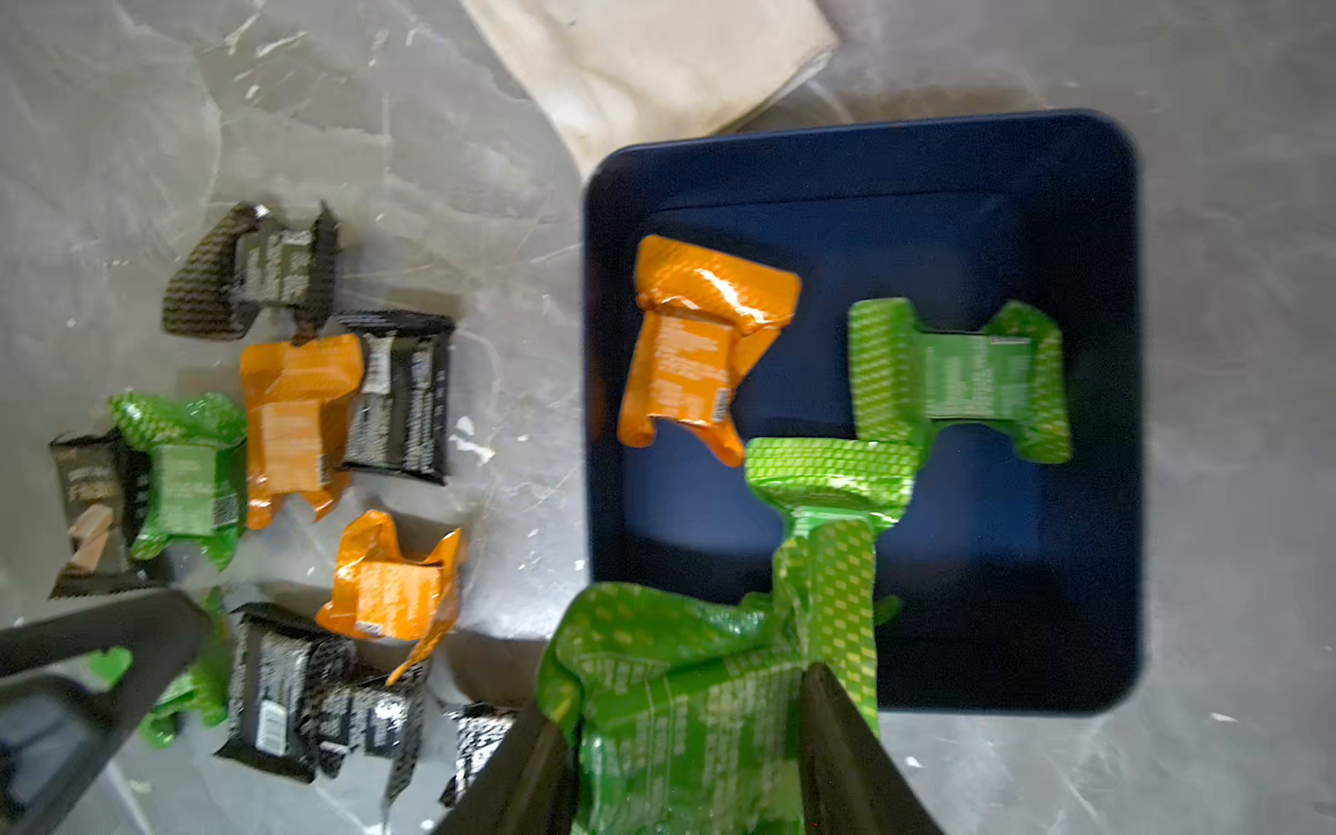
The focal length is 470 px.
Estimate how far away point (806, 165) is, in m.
0.19
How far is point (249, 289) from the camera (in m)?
0.23
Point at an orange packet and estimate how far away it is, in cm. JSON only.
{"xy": [299, 384], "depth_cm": 23.7}
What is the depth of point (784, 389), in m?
0.22
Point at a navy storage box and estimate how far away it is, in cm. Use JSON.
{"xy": [962, 216], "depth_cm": 21.0}
